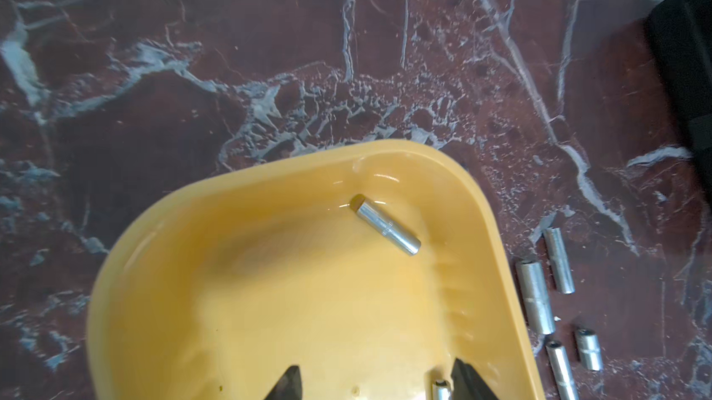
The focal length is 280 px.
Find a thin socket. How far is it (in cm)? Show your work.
Position in the image: (392, 230)
Endpoints: (352, 199), (418, 251)
Size in pixels = sqrt((418 - 352)**2 + (251 - 199)**2) = 84 px
True size ~ 5.3 cm
Depth = focal length * true size / size in pixels = 280 * 5.3 / 84 = 17.7 cm
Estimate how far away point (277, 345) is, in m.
0.17
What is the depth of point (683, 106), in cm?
26.2
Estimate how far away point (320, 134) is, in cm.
18.6
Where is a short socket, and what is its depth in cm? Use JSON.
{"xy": [588, 348], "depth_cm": 21.3}
